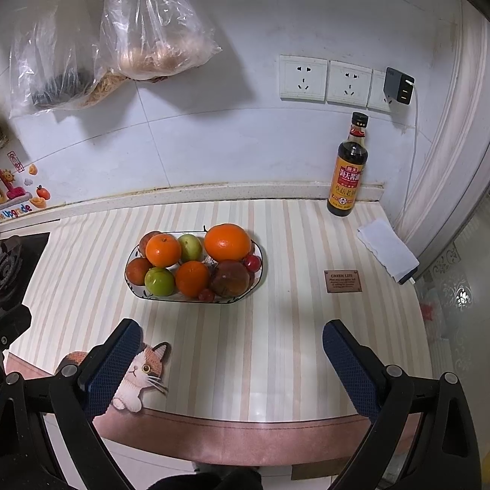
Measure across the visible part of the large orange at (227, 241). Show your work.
Actual size ≈ 8.7 cm
Endpoints: (203, 243), (251, 241)
Apparent size = √((251 - 203)² + (243 - 241)²) = 48 px
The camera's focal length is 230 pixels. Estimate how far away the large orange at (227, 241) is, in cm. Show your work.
Distance = focal length × actual size / apparent size = 230 × 8.7 / 48 = 41.7 cm
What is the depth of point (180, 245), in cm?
41.9
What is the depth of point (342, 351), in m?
0.09
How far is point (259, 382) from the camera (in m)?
0.33
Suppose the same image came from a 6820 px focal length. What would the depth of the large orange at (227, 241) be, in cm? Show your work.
Distance = focal length × actual size / apparent size = 6820 × 8.7 / 48 = 1236.1 cm
